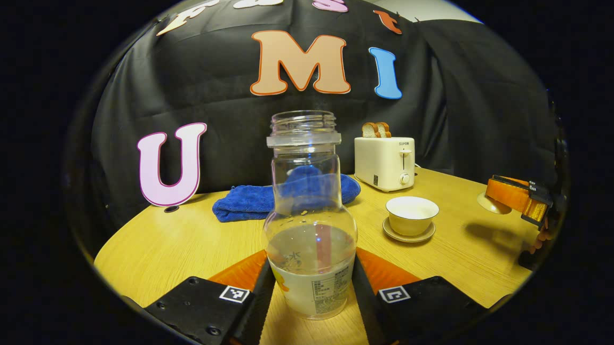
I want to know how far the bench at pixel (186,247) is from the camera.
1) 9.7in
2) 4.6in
1) 9.7in
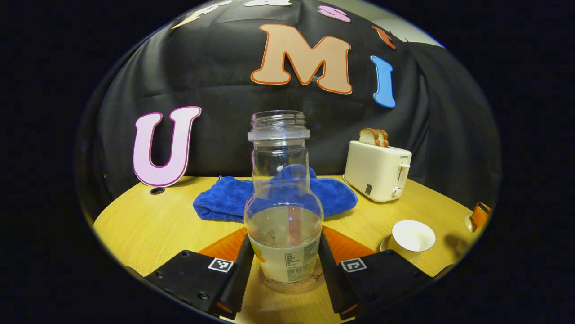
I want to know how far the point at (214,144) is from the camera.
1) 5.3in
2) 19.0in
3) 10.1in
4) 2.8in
2) 19.0in
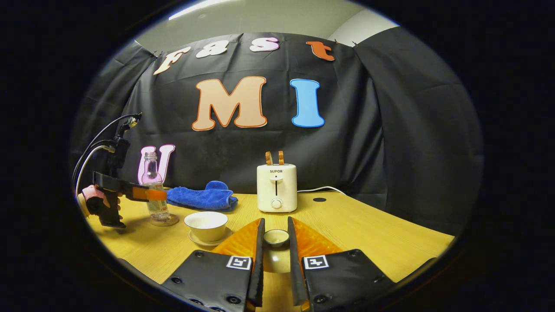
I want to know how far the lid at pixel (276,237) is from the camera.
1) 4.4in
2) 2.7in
1) 4.4in
